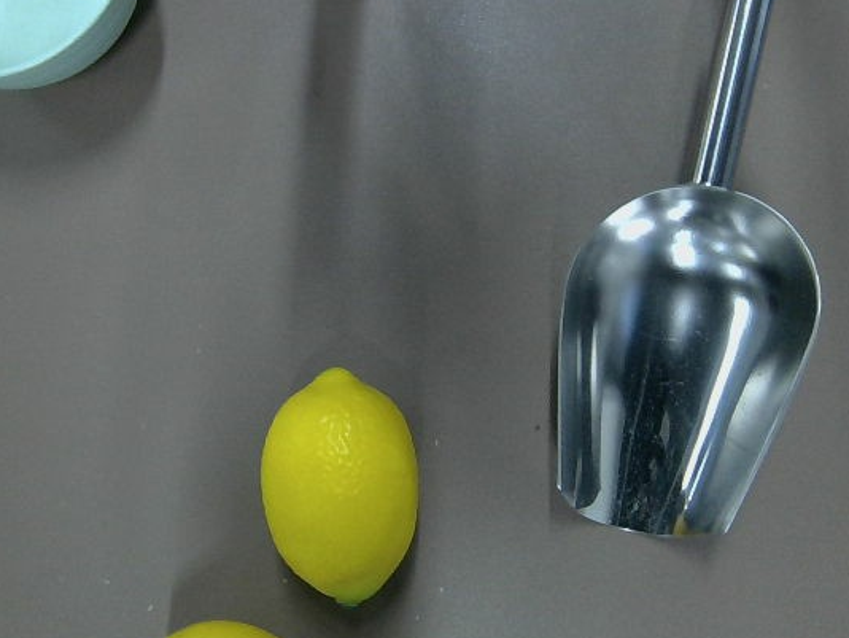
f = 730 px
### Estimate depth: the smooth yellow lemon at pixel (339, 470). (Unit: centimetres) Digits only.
27.8

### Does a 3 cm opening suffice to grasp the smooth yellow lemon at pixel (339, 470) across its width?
nope

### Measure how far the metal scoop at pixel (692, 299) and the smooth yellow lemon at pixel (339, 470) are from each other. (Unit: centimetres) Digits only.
16.1

